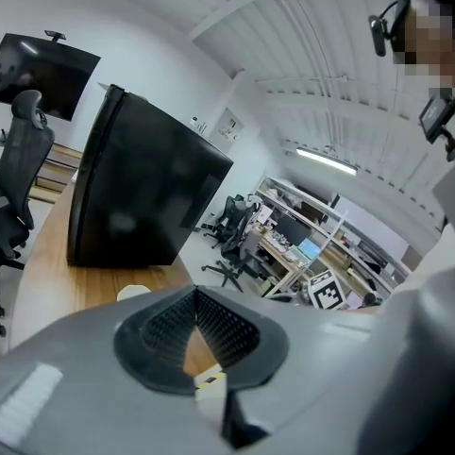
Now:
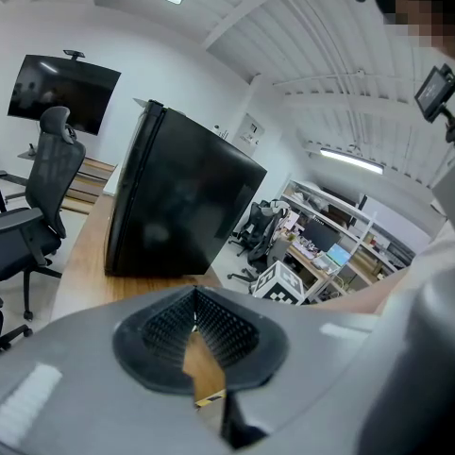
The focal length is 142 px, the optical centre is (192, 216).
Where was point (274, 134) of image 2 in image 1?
[252, 130]
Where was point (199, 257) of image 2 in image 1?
[166, 247]
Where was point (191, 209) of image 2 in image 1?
[152, 197]
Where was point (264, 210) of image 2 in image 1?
[238, 204]
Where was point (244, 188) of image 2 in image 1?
[209, 177]
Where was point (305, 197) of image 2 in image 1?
[279, 194]
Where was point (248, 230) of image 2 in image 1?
[223, 223]
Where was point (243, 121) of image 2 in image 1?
[222, 115]
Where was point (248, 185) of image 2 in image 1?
[213, 175]
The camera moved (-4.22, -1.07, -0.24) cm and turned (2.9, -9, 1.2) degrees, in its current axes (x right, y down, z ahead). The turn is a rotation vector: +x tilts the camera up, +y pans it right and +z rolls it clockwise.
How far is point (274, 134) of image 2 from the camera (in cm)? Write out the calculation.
In image 1: (252, 130)
Lens distortion: too large to triangulate
Estimated depth ≈ 212.6 cm
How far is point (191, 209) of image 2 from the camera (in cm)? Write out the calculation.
In image 1: (152, 197)
Lens distortion: small
With the camera's turn undone = (152, 197) rotated by (-2.9, 9, -1.2) degrees = (175, 205)
Shift in x = 175 - 191 = -16 px
Pixels from centre = 175 - 192 = -17 px
Depth = (focal length × move right - pixels from centre × move ahead) / shift = (142 × (-4.22) - (-17) × (-0.24)) / (-16) = (-599.24 - 4.08) / (-16) = -603.32 / (-16) = 37.7 cm
